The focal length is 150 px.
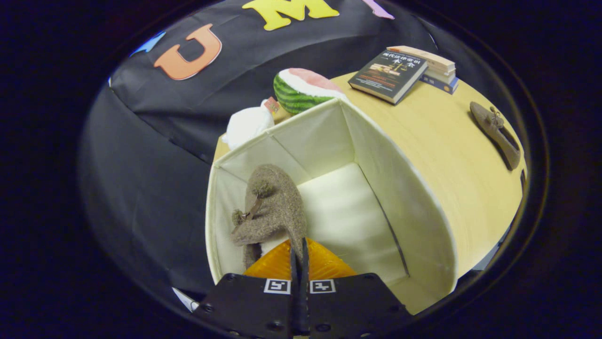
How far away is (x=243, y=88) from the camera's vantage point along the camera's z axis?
522 mm

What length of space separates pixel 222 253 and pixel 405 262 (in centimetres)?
25.7

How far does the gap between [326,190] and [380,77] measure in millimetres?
402

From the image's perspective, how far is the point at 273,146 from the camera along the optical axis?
0.202m

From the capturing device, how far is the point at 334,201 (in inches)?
10.18

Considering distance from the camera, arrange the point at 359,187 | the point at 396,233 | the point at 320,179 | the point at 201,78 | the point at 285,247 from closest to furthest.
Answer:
the point at 285,247 < the point at 396,233 < the point at 359,187 < the point at 320,179 < the point at 201,78

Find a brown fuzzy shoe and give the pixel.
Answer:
(273, 207)

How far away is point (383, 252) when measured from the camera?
0.181 meters

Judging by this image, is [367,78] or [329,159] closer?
[329,159]

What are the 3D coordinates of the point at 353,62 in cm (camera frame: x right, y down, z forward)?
(22.4, -58.2, 49.4)

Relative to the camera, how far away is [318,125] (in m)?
0.189

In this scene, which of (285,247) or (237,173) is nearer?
(285,247)

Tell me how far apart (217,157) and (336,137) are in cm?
53.1

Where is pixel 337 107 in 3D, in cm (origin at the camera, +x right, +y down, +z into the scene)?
(4.1, -9.2, 17.0)

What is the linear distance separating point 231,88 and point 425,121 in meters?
0.720

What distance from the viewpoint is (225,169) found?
0.207m

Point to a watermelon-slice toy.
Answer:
(301,89)

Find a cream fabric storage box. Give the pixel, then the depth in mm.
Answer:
(404, 188), 115 mm

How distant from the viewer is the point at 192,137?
630 millimetres

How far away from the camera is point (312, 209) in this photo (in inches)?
10.49
